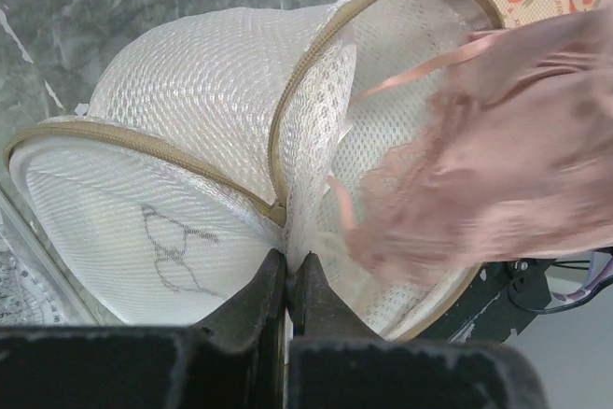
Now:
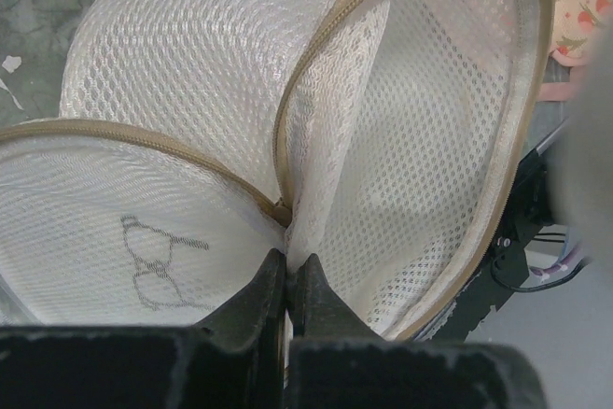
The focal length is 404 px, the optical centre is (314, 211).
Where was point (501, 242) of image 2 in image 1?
[519, 265]
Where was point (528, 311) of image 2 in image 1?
[552, 336]
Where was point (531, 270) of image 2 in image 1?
[554, 295]
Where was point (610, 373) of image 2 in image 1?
out of view
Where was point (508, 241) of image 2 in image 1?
[525, 264]
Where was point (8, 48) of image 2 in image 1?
[80, 97]
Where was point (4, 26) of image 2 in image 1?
[77, 80]
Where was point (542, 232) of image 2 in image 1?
[565, 259]
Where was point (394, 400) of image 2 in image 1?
on the gripper
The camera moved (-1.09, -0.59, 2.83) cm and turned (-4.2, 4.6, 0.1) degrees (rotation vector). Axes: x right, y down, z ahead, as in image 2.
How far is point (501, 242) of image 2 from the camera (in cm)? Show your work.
In image 1: (519, 265)
Lens distortion: small
With the camera's turn undone = (519, 265) rotated by (4.2, -4.6, -0.1) degrees = (479, 233)
Disparity in x = 479 - 501 = -22 px
Pixels from centre = 479 - 314 = 165 px
Depth = (focal length · move right - pixels from centre · move ahead) / disparity = (404 · (-1.09) - 165 · 2.83) / (-22) = (-440.36 - 466.95) / (-22) = -907.31 / (-22) = 41.2 cm
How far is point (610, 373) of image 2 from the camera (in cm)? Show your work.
In image 1: out of view, so can't triangulate
Depth ≈ 61.3 cm
